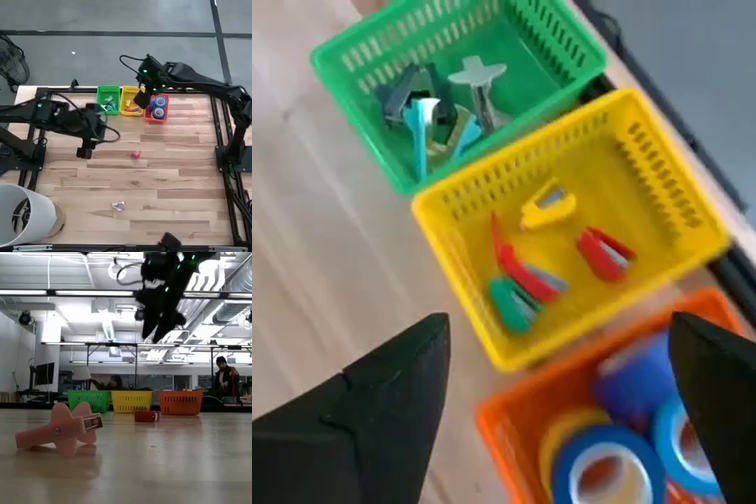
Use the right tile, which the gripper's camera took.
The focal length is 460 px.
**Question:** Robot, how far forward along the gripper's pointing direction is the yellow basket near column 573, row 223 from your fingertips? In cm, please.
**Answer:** The yellow basket near column 573, row 223 is 20.7 cm ahead.

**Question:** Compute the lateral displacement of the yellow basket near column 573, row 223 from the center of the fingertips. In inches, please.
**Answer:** Around 0.9 in to the right.

